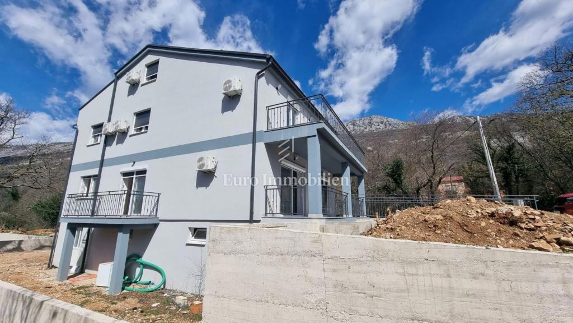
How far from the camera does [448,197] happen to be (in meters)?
13.2

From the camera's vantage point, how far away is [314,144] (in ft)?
22.1

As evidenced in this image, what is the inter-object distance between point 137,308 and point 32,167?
21.8 metres

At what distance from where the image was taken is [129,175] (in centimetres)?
963

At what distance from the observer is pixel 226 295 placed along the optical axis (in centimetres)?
356

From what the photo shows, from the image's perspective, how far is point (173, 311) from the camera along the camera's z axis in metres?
5.62

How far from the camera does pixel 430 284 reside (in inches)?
100

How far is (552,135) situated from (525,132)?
247 centimetres

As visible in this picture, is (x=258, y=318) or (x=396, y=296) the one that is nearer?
(x=396, y=296)

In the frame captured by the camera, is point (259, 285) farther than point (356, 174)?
No

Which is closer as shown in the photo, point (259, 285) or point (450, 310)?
point (450, 310)

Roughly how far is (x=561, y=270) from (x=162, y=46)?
12667 millimetres

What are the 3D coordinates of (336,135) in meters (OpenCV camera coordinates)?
(1.69, -0.86, 7.94)

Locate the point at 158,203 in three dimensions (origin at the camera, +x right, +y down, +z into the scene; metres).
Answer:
(-4.56, 1.49, 8.38)

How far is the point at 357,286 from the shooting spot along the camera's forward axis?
2.83 m

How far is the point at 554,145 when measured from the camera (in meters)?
14.5

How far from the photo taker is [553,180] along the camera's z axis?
16.7 m

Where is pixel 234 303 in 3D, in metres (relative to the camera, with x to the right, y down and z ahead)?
(-0.78, 2.10, 3.50)

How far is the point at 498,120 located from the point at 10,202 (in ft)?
140

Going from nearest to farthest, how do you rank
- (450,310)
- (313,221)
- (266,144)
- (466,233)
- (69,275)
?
(450,310) → (466,233) → (313,221) → (266,144) → (69,275)

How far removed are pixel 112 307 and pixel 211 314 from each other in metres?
4.02

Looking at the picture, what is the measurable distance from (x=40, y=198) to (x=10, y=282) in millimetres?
19298

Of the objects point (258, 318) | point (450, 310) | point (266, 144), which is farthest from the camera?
point (266, 144)
